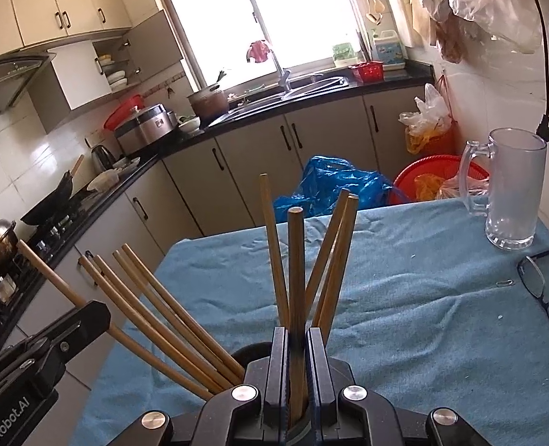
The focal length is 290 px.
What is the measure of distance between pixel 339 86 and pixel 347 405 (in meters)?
1.396

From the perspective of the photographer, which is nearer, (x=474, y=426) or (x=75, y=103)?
(x=474, y=426)

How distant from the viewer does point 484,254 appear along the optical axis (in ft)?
1.026

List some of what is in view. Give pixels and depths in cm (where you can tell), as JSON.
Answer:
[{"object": "paper clip", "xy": [505, 283], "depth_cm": 26.3}, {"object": "glass mug", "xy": [514, 189]}]

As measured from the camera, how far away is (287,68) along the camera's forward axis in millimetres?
1690

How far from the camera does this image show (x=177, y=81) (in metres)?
1.769

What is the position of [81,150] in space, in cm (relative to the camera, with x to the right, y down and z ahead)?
(-124.4, -50.5, 154.4)

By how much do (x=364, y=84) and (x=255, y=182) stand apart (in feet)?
2.421

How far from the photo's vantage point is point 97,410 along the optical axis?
29.9cm

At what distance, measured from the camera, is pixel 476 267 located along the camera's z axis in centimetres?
29.9

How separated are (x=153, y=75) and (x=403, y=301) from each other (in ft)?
6.882

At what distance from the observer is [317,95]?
47.75 inches

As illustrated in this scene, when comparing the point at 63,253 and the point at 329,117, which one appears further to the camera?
the point at 329,117

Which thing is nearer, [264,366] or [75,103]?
[264,366]

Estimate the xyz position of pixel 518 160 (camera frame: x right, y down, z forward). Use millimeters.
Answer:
(276, -84, 242)

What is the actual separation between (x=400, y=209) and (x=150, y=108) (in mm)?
1453

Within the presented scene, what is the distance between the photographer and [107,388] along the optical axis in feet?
1.085

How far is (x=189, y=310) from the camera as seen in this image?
42.0cm
